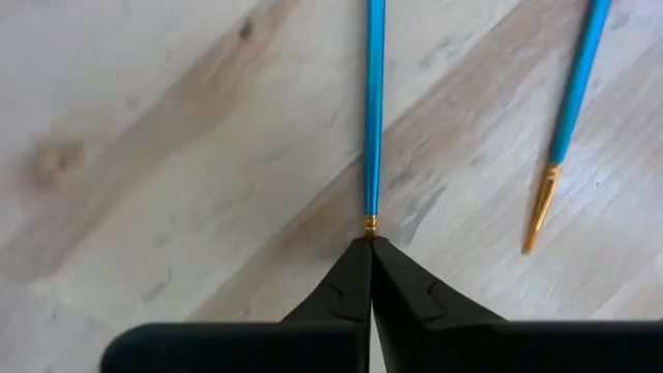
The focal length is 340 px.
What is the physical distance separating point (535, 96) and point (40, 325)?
0.510 ft

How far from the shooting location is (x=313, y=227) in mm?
99

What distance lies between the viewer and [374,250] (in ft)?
0.309

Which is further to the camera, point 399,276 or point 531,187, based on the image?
point 531,187

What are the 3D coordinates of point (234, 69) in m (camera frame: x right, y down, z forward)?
(-0.024, -0.029, 0.081)

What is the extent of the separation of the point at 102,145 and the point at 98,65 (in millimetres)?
18

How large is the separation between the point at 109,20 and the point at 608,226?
16.9cm

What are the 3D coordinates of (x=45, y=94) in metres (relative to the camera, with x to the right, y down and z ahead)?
(-0.065, -0.021, 0.074)

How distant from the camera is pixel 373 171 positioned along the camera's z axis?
0.097 m

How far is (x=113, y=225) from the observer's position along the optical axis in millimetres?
86

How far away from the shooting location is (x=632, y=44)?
103 mm

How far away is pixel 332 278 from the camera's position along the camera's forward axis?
7.6 centimetres

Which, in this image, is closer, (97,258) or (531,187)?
(97,258)

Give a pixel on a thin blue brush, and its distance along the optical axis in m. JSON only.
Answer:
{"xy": [374, 104], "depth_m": 0.090}

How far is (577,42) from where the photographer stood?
3.88 inches

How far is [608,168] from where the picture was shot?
11.6 cm

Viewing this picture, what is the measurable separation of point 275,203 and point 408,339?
0.162 ft

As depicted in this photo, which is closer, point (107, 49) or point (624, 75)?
point (107, 49)
